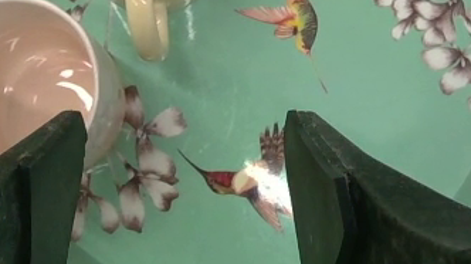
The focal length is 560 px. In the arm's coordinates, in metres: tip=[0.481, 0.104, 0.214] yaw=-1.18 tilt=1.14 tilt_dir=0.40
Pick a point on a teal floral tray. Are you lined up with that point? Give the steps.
Teal floral tray: at (356, 7)
Going straight down, the gripper lands at: (199, 166)
Error right in the image ≈ 0.101 m
Error up in the image ≈ 0.097 m
Image right, in the arm's axes = (cos(yaw), sin(yaw)) = (cos(-1.18), sin(-1.18)) = (0.381, -0.925)
Image up, in the arm's axes = (-sin(yaw), cos(yaw)) = (0.925, 0.381)
Move = error right × image right + error up × image up = 0.101 × (0.381, -0.925) + 0.097 × (0.925, 0.381) = (0.128, -0.056) m
Goal = tip + move = (0.481, 0.104) + (0.128, -0.056) = (0.609, 0.048) m
Distance to move = √(0.128² + (-0.056)²) = 0.140 m
Lined up (within 0.02 m)? 0.140 ≥ 0.02, so no
